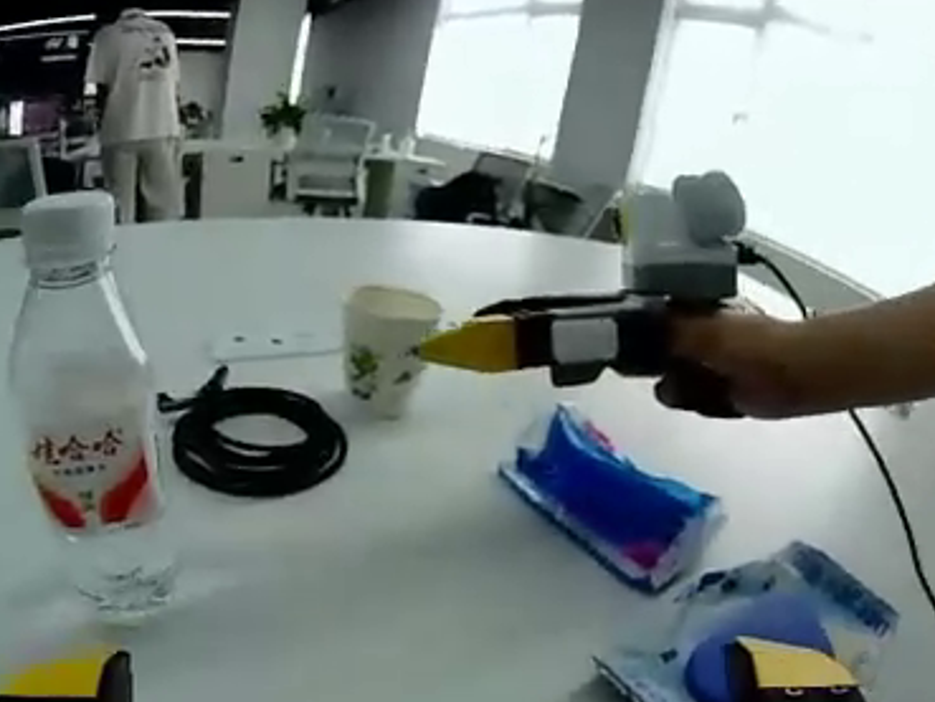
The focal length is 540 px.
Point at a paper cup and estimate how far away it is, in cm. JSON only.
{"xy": [386, 320], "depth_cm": 34.3}
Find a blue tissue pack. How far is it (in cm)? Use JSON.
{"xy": [644, 523], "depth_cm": 29.7}
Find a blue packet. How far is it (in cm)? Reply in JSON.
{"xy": [796, 586], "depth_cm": 26.4}
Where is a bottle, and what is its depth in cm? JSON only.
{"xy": [82, 373], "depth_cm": 14.4}
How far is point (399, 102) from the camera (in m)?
4.168
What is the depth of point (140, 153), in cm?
203.0
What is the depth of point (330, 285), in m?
0.631
